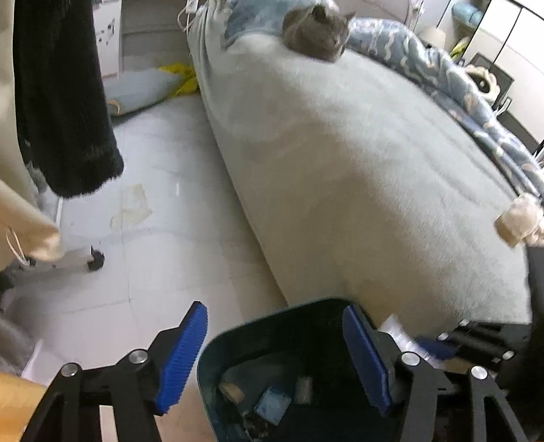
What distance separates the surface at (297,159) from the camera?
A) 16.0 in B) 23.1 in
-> A) 16.0 in
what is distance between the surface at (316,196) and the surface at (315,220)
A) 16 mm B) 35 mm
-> B) 35 mm
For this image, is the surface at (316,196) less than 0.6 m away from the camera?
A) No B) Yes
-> B) Yes
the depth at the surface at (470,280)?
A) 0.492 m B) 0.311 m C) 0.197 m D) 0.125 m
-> C) 0.197 m
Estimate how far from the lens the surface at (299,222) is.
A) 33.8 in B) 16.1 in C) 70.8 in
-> B) 16.1 in
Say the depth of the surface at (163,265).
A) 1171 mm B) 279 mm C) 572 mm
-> C) 572 mm
